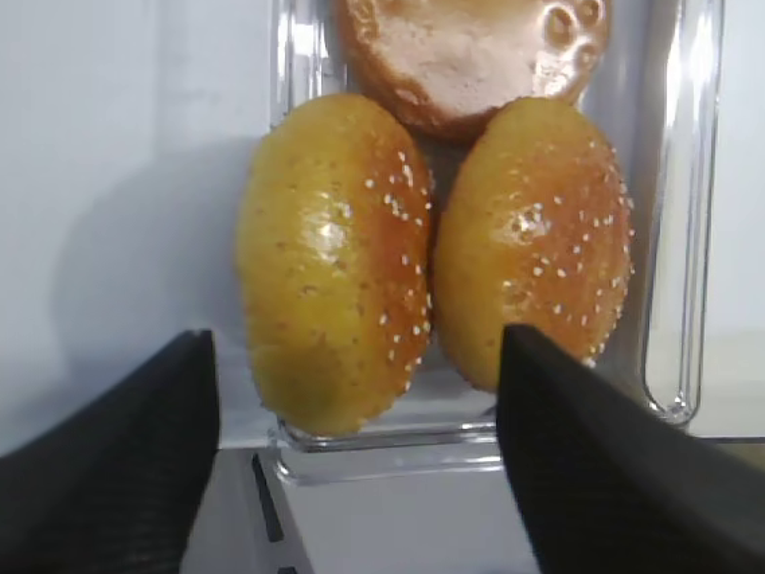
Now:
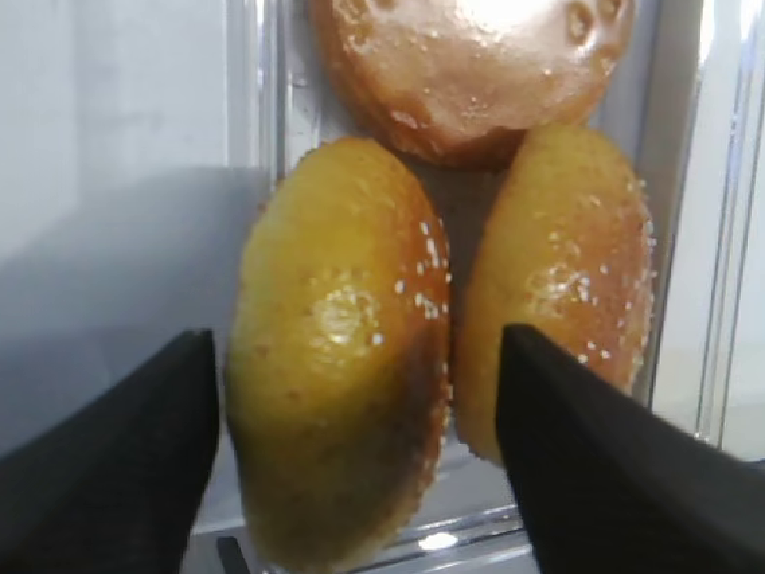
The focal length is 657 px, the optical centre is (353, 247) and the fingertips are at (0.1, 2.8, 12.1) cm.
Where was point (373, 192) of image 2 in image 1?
[357, 123]
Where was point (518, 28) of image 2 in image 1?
[507, 27]
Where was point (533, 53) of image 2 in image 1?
[520, 47]
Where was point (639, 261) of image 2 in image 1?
[601, 206]
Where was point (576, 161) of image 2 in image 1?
[539, 119]
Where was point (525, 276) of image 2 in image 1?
[486, 199]
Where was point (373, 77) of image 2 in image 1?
[380, 62]
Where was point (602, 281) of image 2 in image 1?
[557, 210]
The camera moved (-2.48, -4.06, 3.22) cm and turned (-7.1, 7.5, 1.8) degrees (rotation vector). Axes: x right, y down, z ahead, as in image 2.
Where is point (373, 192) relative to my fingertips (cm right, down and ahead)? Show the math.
In image 1: (357, 123)
Lens distortion: small
Corrected for the turn = (357, 123) rotated by (7.1, -7.5, -1.8) degrees = (264, 36)
Disparity in y = 36 - 192 = -156 px
Pixels from centre = 36 - 247 = -211 px
Depth = (focal length * move down - pixels from centre * move ahead) / disparity = (657 * (-4.06) - (-211) * 3.22) / (-156) = (-2667.42 - (-679.42)) / (-156) = -1988 / (-156) = 12.7 cm
Right of the camera = (x - centre x) * depth / focal length = (373 - 353) * 12.7 / 657 = 0.4 cm
Down from the camera = (y - centre y) * depth / focal length = (192 - 247) * 12.7 / 657 = -1.1 cm
Offset = (right, down, depth) - fingertips = (0.4, -1.1, 12.7) - (0.1, 2.8, 12.1) = (0.3, -3.9, 0.6) cm
Between the fingers? no
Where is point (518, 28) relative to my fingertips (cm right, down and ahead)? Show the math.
In image 1: (507, 27)
Lens distortion: small
Corrected for the turn = (507, 27) rotated by (7.1, -7.5, -1.8) degrees = (415, -66)
Disparity in x = 415 - 518 = -103 px
Pixels from centre = 415 - 353 = 62 px
Depth = (focal length * move right - pixels from centre * move ahead) / disparity = (657 * (-2.48) - 62 * 3.22) / (-103) = (-1629.36 - 199.64) / (-103) = -1829 / (-103) = 17.8 cm
Right of the camera = (x - centre x) * depth / focal length = (518 - 353) * 17.8 / 657 = 4.5 cm
Down from the camera = (y - centre y) * depth / focal length = (28 - 247) * 17.8 / 657 = -5.9 cm
Offset = (right, down, depth) - fingertips = (4.5, -5.9, 17.8) - (0.1, 2.8, 12.1) = (4.4, -8.7, 5.7) cm
Between the fingers? no
